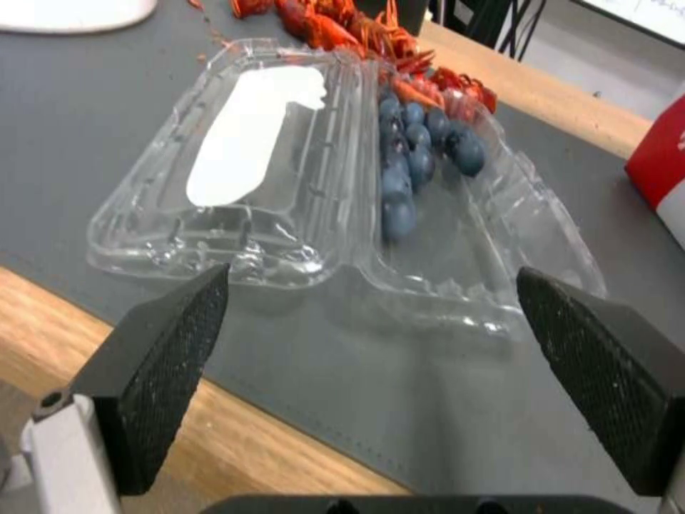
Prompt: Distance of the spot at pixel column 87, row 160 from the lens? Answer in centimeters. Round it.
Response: 17 cm

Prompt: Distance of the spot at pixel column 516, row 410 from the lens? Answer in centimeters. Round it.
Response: 14 cm

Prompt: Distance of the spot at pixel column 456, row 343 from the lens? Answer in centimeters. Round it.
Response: 16 cm

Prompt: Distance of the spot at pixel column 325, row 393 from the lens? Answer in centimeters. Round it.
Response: 13 cm

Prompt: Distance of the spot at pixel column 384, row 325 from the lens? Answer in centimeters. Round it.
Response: 15 cm

